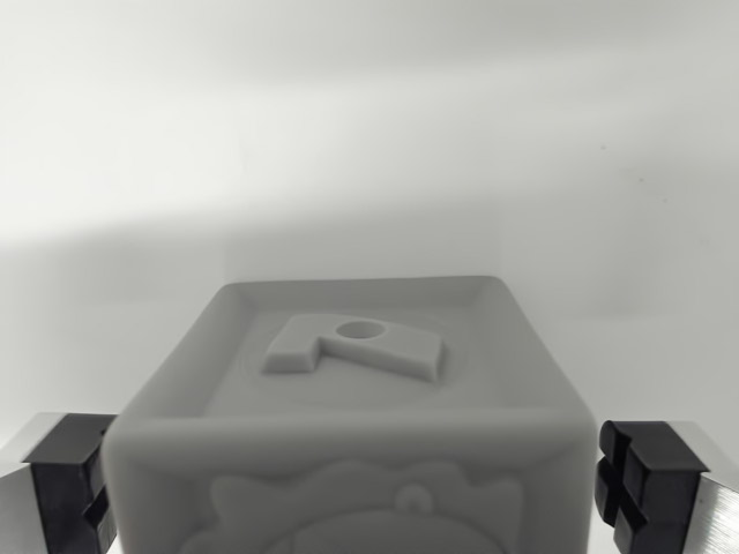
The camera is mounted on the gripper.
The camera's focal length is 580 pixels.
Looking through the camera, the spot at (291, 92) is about 4.2in away.
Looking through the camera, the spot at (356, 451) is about 2.6in away.
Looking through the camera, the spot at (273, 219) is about 4.4in away.
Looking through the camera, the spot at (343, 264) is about 4.5in away.
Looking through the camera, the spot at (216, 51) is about 4.1in away.
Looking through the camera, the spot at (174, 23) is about 4.0in away.
